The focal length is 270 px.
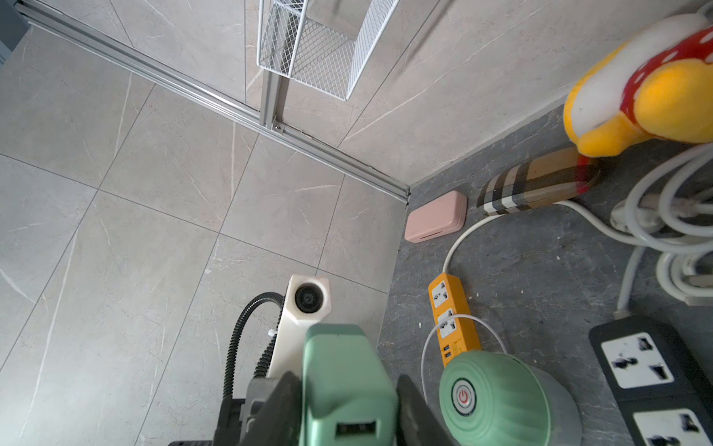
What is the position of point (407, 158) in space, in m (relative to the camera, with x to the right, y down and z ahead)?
(0.127, -0.149, 0.692)

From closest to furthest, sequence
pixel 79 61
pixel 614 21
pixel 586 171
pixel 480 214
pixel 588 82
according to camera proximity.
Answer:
pixel 588 82 → pixel 586 171 → pixel 614 21 → pixel 480 214 → pixel 79 61

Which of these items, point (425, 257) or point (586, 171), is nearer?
point (586, 171)

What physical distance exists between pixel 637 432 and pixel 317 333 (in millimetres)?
269

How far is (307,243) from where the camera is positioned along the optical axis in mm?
696

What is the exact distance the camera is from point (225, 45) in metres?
0.529

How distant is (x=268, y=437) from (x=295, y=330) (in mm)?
123

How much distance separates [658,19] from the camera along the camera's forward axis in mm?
319

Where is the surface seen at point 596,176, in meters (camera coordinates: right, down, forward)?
(0.262, -0.046, 0.305)

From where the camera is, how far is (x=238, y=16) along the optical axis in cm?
46.6

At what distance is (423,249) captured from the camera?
602 millimetres

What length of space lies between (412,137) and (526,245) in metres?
0.332

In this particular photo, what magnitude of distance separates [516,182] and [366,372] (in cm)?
37.6

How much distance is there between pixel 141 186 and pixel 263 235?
10.83 inches

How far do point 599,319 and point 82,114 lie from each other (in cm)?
93.1

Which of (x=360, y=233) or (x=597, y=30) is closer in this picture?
(x=597, y=30)

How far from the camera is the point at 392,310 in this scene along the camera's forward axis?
630mm

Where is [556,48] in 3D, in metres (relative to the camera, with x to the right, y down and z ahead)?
(0.265, -0.214, 0.374)

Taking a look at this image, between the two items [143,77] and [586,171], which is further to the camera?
[143,77]

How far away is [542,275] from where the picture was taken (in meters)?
0.341

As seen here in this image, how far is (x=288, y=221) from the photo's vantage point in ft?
2.258

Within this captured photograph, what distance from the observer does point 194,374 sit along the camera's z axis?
0.555 m

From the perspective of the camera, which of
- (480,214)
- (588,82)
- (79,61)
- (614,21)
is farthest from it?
(79,61)
